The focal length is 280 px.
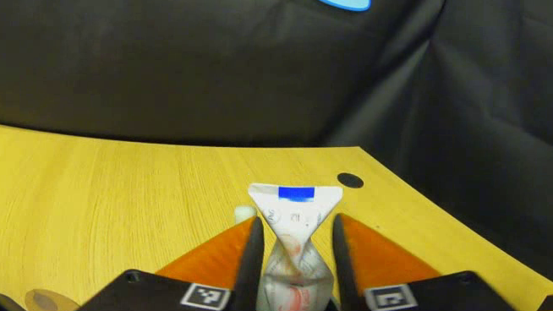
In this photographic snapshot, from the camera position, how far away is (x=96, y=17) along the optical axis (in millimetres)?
290

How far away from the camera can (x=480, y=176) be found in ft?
2.14

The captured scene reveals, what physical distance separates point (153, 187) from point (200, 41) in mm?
266

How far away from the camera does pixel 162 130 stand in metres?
0.47

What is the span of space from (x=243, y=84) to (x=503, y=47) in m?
0.71

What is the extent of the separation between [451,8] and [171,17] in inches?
30.28

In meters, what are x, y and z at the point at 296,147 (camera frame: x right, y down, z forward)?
(0.048, -0.021, 0.656)

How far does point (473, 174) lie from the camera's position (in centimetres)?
66.5

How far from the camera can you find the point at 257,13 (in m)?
0.40

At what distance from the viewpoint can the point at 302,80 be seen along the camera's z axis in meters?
0.54

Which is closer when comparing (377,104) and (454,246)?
(454,246)

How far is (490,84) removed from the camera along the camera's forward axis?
562mm

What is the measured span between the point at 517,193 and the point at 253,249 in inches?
34.22

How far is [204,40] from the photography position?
1.285 feet

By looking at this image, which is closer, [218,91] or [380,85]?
[218,91]

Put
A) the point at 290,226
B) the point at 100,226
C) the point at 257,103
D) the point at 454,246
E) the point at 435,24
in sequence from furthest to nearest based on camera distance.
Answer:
the point at 435,24 > the point at 257,103 > the point at 454,246 > the point at 100,226 > the point at 290,226

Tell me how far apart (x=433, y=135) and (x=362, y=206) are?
46.4 cm

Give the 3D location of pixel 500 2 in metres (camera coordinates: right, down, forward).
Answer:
(0.638, -0.462, 0.449)

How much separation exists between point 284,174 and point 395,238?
223 millimetres

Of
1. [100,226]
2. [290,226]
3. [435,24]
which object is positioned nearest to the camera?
[290,226]

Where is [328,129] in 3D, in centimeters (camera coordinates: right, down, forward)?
(13.1, -7.3, 67.3)

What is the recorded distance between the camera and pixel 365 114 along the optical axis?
26.30 inches
